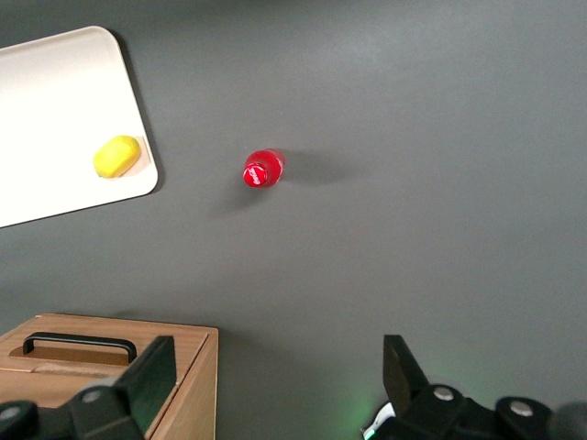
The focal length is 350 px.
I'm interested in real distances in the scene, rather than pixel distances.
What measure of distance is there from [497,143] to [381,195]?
208 mm

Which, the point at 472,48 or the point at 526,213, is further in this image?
the point at 526,213

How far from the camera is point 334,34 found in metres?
0.54

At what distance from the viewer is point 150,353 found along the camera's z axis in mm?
124

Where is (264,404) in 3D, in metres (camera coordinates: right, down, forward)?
(-0.064, 0.358, 0.682)

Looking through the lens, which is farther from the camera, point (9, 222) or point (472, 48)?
point (9, 222)

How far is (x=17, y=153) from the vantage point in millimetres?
576

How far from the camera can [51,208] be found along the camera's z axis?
59.7 cm

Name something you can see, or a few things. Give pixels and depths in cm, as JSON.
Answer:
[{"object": "bottle", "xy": [262, 170], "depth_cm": 41.0}]

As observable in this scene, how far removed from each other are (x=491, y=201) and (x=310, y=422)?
21.06 inches

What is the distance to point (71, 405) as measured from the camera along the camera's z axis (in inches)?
3.72

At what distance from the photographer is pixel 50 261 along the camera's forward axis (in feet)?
2.03

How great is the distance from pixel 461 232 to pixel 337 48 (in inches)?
14.61

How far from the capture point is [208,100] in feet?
1.85

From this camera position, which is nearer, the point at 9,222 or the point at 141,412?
the point at 141,412

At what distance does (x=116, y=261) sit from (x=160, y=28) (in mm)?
393

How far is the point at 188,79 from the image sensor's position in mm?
556

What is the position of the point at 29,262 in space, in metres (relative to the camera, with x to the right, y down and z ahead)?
(-0.474, 0.075, 0.620)
